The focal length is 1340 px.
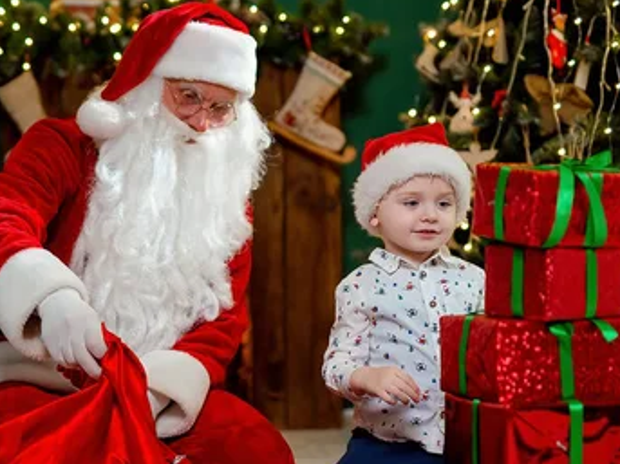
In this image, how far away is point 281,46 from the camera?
4118mm

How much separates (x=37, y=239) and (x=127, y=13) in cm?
171

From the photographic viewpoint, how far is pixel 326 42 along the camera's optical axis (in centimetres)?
416

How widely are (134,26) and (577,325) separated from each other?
2282 millimetres

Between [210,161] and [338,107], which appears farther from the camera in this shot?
[338,107]

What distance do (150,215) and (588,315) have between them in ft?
3.11

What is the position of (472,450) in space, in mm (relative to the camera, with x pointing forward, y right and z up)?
(2131, 255, -343)

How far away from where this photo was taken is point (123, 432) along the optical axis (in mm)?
2198

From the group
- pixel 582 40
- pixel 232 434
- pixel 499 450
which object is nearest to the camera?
pixel 499 450

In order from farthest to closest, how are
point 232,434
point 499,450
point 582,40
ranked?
point 582,40 → point 232,434 → point 499,450

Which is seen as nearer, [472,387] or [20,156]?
[472,387]

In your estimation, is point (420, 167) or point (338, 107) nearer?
point (420, 167)

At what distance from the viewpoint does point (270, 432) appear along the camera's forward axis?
266 centimetres

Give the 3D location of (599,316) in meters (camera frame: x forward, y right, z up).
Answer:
(2.13, 0.45, -0.13)

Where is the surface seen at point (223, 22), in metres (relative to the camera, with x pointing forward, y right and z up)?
(2.76, -0.18, 0.43)

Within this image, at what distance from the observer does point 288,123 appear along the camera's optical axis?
4147mm

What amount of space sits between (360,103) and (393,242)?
193cm

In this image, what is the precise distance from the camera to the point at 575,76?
3732 mm

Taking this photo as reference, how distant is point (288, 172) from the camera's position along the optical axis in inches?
165

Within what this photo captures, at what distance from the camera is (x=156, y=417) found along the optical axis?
2460mm

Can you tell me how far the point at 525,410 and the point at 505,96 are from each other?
1.86 m

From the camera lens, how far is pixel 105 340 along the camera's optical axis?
2255 mm

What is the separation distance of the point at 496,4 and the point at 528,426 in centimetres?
217
